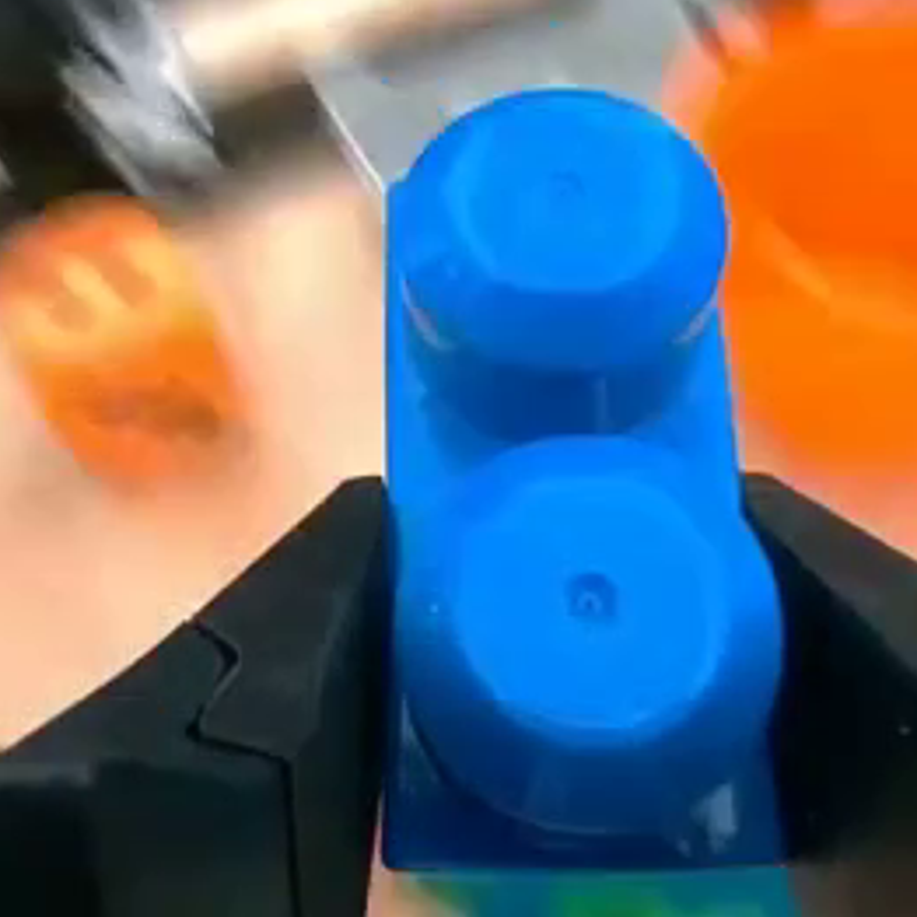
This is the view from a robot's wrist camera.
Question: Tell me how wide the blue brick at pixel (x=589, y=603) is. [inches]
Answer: 1.2 in

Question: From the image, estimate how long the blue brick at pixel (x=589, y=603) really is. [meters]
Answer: 0.060 m

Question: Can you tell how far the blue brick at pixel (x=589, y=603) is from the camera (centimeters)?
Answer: 7.7 cm

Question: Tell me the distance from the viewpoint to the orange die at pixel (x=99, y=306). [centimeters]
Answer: 45.5 cm

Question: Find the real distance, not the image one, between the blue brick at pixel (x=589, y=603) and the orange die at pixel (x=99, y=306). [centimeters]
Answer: 40.7 cm

